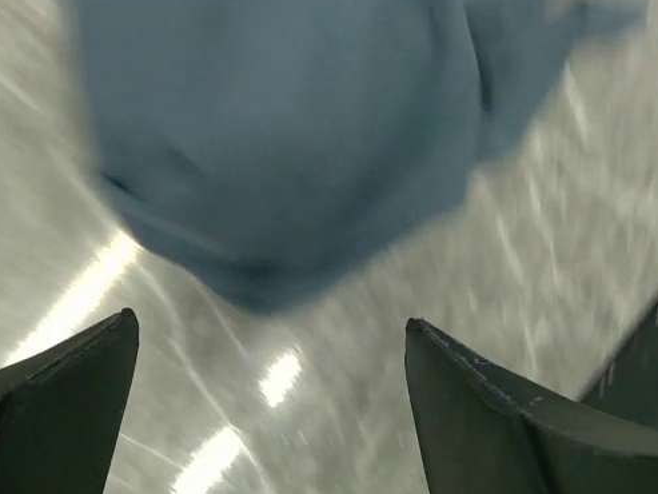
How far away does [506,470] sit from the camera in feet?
0.264

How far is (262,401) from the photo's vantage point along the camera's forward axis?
11.61 inches

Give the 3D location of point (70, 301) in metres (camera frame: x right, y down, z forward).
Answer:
(-0.140, 0.029, 0.270)

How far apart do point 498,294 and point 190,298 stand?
18.7 centimetres

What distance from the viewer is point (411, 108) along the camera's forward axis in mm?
316

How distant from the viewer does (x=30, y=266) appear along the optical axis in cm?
26.6

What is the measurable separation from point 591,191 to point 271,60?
21.7 cm

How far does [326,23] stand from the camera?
304 millimetres

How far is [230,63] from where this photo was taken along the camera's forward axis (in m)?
0.291

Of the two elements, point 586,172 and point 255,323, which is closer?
point 255,323

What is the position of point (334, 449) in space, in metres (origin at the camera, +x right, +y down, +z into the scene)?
(0.003, 0.120, 0.305)

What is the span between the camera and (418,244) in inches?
12.50

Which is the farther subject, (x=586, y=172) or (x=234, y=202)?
(x=586, y=172)

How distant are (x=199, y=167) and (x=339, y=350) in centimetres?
13.2

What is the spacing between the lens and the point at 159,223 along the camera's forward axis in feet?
0.924

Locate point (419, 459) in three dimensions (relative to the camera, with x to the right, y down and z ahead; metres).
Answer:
(0.055, 0.130, 0.318)

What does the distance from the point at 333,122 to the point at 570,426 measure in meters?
0.246

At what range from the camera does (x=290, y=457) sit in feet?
0.980

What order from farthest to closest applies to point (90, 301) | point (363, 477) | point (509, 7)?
point (509, 7), point (363, 477), point (90, 301)

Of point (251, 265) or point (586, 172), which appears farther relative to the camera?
point (586, 172)

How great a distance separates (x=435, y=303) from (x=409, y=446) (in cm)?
8.8

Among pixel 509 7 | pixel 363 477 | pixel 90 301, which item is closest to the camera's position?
pixel 90 301

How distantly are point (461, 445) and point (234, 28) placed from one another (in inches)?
10.27
